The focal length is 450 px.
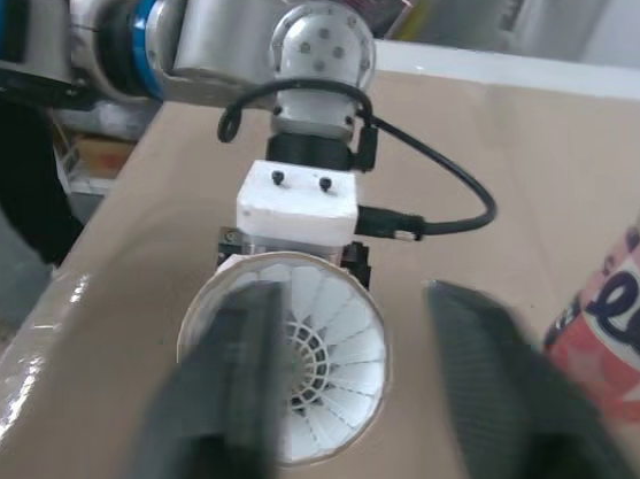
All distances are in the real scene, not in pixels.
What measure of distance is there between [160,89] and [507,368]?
0.259m

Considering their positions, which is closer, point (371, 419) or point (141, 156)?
point (371, 419)

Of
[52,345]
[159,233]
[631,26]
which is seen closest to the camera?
[52,345]

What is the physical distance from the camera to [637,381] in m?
0.205

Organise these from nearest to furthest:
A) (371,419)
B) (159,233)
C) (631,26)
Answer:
1. (371,419)
2. (159,233)
3. (631,26)

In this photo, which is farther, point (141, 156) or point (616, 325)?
point (141, 156)

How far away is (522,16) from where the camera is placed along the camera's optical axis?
105.5cm

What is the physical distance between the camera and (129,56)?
0.263 meters

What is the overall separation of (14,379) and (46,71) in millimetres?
191

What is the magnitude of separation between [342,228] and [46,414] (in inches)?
8.39

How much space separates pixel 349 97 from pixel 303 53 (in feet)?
0.107

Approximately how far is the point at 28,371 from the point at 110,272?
0.088 meters

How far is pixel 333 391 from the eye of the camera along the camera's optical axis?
0.161 meters

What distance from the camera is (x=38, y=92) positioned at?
0.288 meters

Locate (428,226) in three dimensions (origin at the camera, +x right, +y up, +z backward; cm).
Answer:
(5.0, 0.6, -21.1)

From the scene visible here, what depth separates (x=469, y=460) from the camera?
7.6 cm

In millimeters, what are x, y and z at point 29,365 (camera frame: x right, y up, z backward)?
(-183, -79, -275)

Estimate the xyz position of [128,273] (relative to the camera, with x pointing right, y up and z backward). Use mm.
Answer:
(-145, -26, -336)

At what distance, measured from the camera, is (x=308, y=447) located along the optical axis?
0.485ft

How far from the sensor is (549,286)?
352 millimetres

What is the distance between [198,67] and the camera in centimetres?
24.3

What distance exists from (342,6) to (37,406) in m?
0.286

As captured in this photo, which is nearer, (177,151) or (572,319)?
(572,319)
